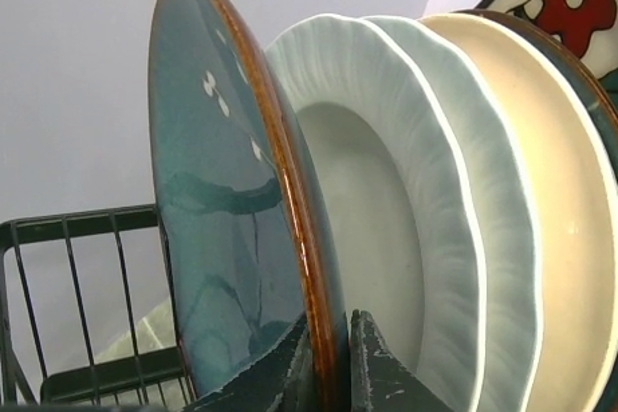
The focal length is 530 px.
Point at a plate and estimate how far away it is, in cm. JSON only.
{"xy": [500, 184], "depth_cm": 15.2}
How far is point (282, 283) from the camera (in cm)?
18.9
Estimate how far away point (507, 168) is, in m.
0.15
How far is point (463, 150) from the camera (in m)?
0.16
